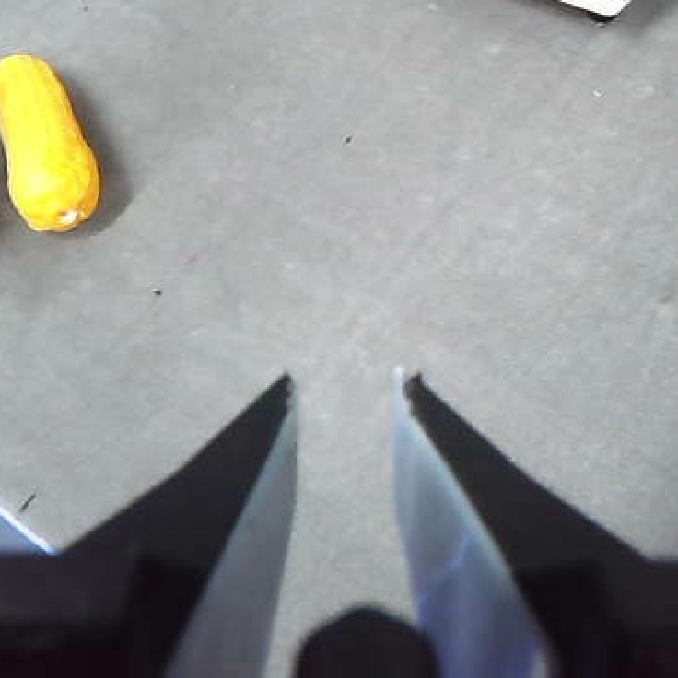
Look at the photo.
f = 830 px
[request] Would the yellow corn cob appear on the right or left if this photo were shown mirrored?
[reply] right
[request] Which side edge, right or left, could the yellow corn cob reach only after the longer sideways trip?
[reply] right
